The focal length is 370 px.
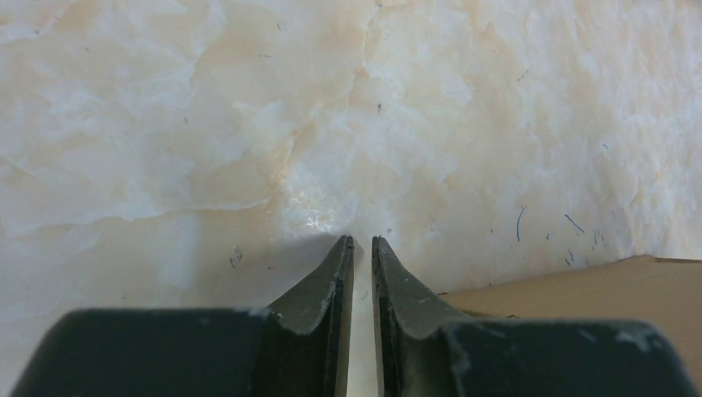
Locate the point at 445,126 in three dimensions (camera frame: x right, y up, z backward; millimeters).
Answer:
(47, 35, -182)

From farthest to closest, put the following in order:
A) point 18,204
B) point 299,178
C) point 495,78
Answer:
1. point 495,78
2. point 299,178
3. point 18,204

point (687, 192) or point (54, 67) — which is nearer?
point (54, 67)

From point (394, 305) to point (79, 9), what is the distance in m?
0.125

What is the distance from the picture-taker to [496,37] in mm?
201

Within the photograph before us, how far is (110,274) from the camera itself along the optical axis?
115 mm

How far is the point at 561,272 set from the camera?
224 mm

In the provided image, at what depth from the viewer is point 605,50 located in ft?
0.841

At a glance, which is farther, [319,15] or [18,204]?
[319,15]

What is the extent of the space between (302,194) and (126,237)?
6.0 cm

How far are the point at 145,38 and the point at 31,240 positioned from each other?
0.069 metres

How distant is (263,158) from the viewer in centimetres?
13.9

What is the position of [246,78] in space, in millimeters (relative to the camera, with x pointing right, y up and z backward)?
(-38, 43, -136)

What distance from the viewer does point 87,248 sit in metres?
0.112

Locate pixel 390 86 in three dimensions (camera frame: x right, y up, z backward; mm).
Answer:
(18, 50, -167)

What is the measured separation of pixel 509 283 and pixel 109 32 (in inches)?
8.14

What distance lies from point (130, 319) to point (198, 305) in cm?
10.1

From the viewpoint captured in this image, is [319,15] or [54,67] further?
[319,15]

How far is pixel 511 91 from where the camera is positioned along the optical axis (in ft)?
0.676

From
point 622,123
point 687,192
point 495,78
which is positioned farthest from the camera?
point 687,192

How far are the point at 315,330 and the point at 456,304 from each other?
12.5 centimetres

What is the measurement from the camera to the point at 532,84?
0.215 meters

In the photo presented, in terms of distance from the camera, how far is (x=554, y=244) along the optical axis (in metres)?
0.222
